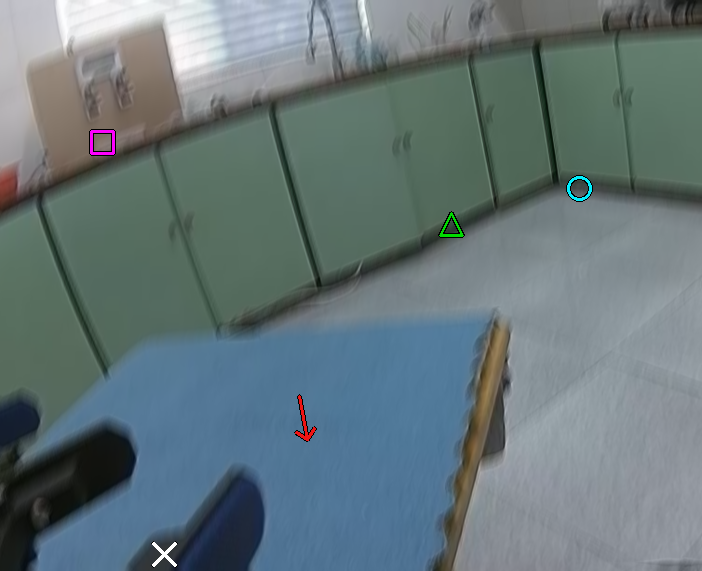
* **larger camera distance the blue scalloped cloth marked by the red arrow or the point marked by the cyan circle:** the point marked by the cyan circle
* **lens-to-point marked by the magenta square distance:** 1.87 meters
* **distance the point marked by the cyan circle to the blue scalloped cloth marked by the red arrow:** 2.49 meters
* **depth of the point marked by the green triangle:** 2.48 meters
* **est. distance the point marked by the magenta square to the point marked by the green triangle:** 1.49 meters
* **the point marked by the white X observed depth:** 0.09 meters
